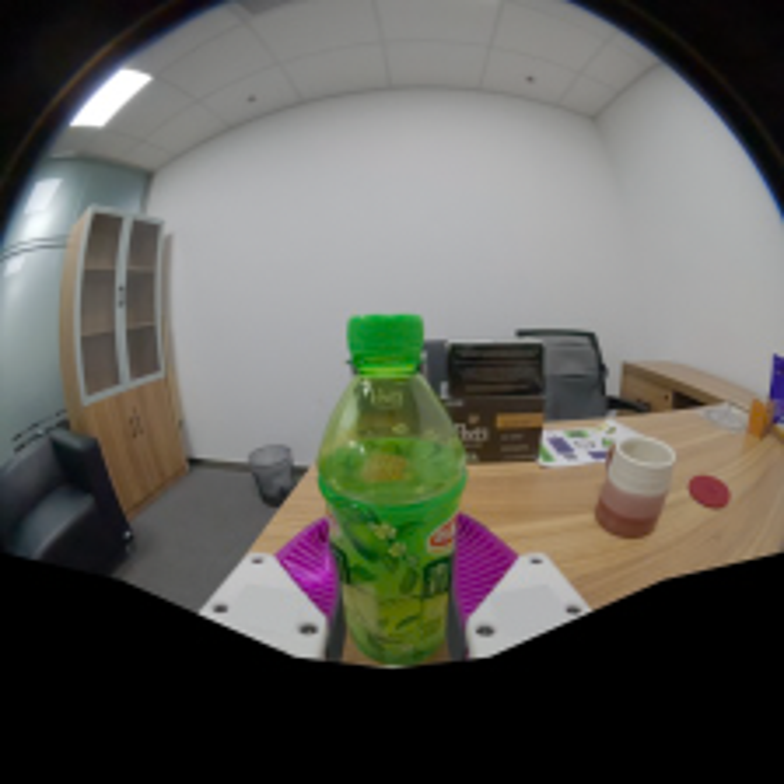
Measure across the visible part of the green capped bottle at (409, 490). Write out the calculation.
True size ≈ 4.3 cm
Endpoints: (323, 490), (460, 490)
Size in the image = 460 − 323 = 137 px
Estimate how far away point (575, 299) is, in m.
1.468
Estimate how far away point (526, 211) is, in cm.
138.5
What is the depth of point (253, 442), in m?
1.853
